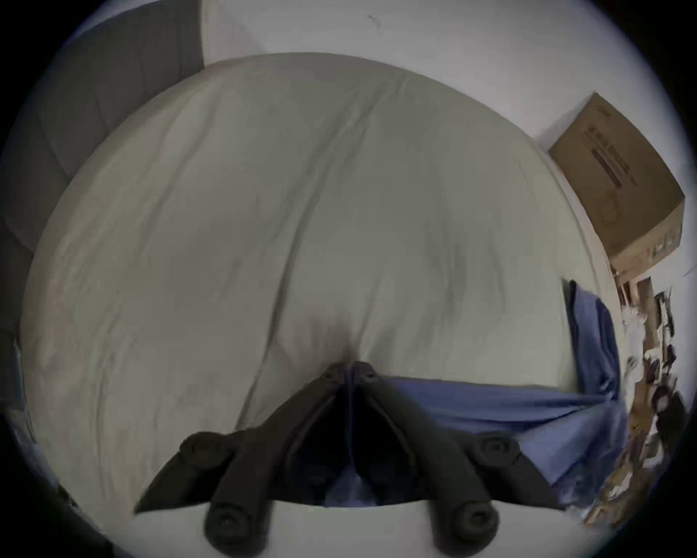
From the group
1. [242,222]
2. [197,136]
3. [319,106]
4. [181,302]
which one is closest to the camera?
[181,302]

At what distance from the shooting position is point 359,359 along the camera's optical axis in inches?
3.66

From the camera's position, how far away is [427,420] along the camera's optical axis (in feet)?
0.193

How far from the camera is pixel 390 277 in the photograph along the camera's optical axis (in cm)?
11.0

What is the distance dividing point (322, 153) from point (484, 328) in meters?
0.166

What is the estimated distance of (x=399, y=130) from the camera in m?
0.170

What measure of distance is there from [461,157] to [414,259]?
160 millimetres

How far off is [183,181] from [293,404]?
16.3 centimetres

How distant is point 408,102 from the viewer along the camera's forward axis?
21.2cm

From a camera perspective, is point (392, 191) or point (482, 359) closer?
point (482, 359)

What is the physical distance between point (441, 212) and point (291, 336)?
129mm

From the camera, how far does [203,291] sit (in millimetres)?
89

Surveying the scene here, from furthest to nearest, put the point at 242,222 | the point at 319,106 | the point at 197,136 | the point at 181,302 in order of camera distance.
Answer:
the point at 319,106 → the point at 197,136 → the point at 242,222 → the point at 181,302

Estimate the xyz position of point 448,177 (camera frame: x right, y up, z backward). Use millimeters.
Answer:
(88, 92, -156)

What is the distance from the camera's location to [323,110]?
163mm

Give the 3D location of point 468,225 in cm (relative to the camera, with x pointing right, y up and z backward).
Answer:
(9.1, 4.1, -13.8)

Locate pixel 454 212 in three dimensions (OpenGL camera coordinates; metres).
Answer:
(0.081, 0.051, -0.140)

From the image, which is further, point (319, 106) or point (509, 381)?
point (319, 106)

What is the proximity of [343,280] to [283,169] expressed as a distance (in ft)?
0.294

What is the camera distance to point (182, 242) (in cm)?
9.5

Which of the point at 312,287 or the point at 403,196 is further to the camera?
the point at 403,196

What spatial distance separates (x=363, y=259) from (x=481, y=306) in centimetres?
8.2

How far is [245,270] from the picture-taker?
0.097 m
